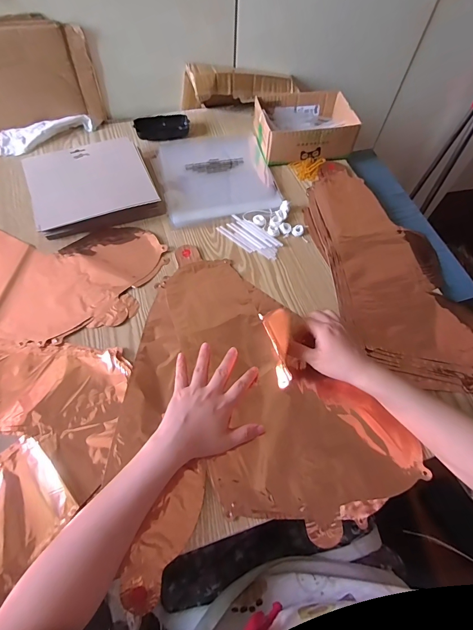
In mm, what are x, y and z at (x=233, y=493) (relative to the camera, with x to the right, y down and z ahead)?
(-3, 211, 397)

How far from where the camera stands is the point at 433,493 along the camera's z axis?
2.374 ft

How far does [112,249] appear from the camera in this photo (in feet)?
1.841

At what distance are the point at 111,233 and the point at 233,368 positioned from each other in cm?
32.3

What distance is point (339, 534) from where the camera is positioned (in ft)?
1.274

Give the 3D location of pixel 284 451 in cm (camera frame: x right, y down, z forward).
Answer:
(6.1, 17.2, 42.4)

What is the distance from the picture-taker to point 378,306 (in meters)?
0.528

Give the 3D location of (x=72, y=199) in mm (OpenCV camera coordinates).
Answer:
(-279, -197, 575)

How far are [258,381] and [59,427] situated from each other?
0.855ft

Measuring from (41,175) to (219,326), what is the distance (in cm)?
42.2

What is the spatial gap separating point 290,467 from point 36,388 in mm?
344

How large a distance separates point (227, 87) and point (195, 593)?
2.959ft

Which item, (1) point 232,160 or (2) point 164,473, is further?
(1) point 232,160

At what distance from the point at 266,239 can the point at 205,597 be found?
0.543m

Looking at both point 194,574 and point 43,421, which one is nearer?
point 43,421

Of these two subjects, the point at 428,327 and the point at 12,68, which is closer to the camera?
the point at 428,327

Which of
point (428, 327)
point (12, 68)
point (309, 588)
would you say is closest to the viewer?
point (309, 588)

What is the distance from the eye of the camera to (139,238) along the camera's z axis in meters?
0.574

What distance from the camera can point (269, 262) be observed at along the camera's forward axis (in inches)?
22.42

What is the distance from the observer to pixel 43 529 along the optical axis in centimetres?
36.7

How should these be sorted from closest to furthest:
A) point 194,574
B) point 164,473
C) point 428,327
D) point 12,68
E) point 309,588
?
1. point 164,473
2. point 309,588
3. point 194,574
4. point 428,327
5. point 12,68

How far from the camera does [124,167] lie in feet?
2.001

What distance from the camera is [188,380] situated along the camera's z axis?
1.493ft
